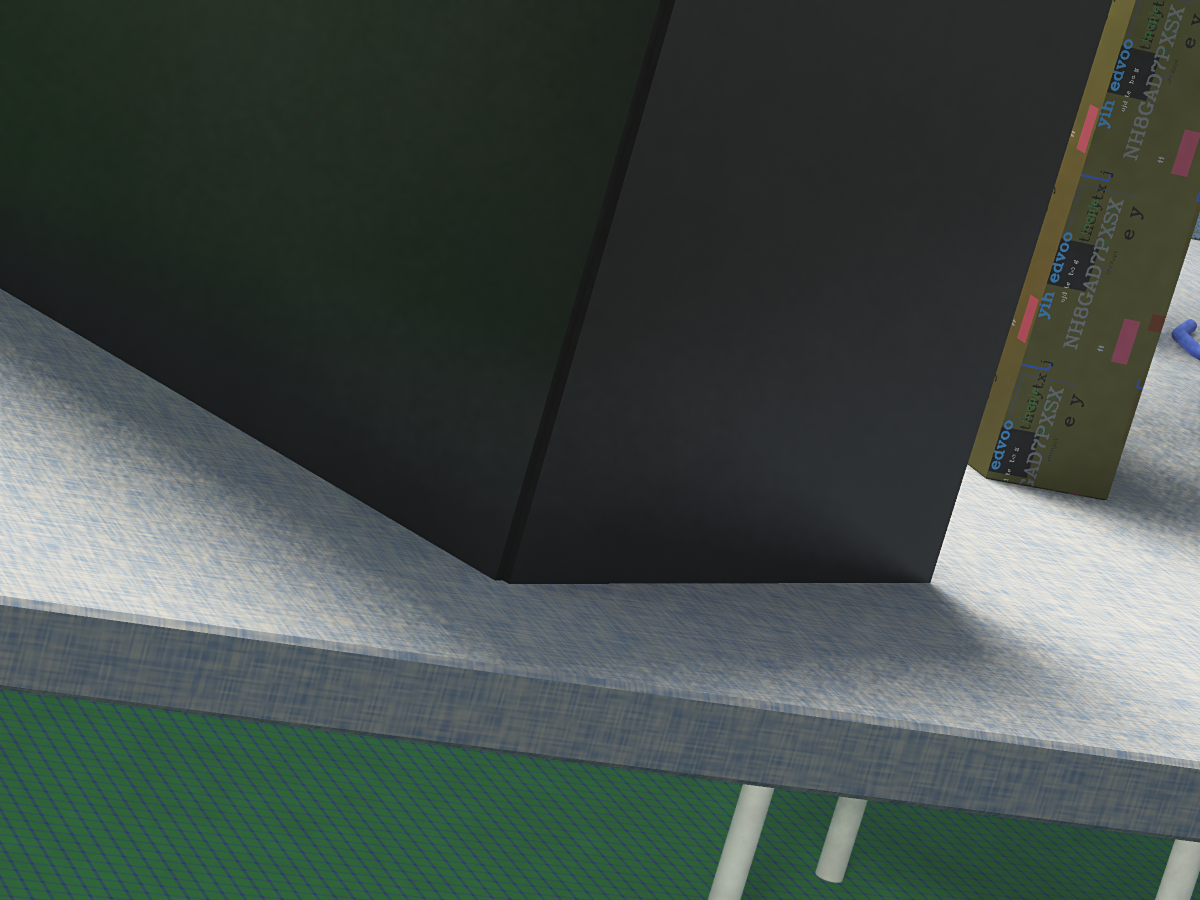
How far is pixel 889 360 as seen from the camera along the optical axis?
1327mm

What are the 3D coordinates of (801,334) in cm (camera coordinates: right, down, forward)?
(6.6, -3.8, 129.2)

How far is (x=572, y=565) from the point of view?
1257 mm

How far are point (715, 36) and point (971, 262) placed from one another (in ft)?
0.54

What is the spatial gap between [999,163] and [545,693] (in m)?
0.28

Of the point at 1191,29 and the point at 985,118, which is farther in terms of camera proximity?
the point at 1191,29

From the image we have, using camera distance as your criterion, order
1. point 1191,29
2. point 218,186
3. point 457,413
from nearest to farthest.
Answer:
1. point 457,413
2. point 218,186
3. point 1191,29

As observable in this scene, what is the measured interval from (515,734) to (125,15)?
34.4cm

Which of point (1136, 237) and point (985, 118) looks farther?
point (1136, 237)

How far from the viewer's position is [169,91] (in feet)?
4.45

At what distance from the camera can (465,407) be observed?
1251 millimetres

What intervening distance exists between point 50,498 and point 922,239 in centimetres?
31.0

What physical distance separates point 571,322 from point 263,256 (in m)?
0.15

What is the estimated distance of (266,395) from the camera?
1318 mm

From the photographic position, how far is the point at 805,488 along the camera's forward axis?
1.32 metres

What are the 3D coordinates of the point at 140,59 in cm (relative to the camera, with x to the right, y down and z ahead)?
(-15.8, -13.5, 136.9)

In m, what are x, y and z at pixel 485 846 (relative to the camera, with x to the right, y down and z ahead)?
(-0.108, 0.374, 3.745)

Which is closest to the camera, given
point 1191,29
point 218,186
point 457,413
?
point 457,413

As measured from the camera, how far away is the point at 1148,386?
184.7cm

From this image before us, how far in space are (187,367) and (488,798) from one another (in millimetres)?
2557

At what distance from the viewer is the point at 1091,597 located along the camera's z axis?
4.694 feet

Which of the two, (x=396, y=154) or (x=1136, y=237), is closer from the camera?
(x=396, y=154)

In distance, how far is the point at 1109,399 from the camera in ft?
5.16
